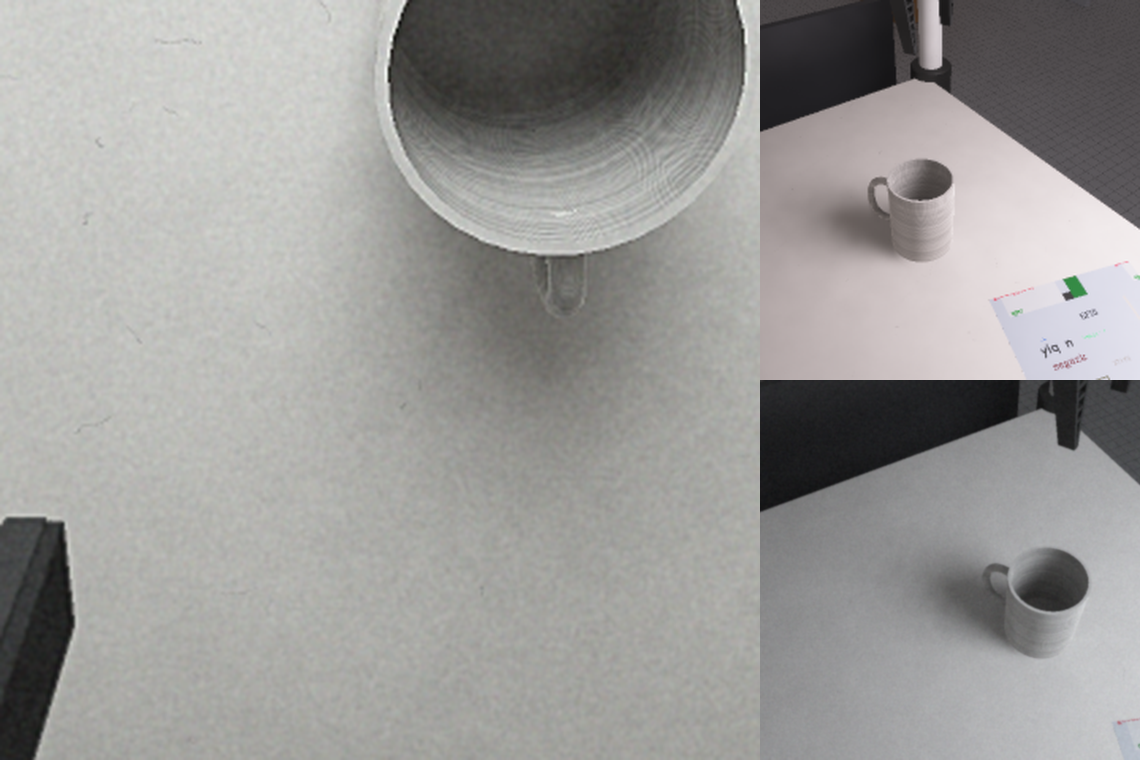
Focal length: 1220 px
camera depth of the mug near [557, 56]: 0.38 m
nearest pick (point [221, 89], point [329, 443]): point [221, 89]
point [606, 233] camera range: 0.29 m
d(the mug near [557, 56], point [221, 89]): 0.11 m
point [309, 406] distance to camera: 0.44 m
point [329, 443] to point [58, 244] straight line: 0.12 m
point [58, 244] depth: 0.41 m
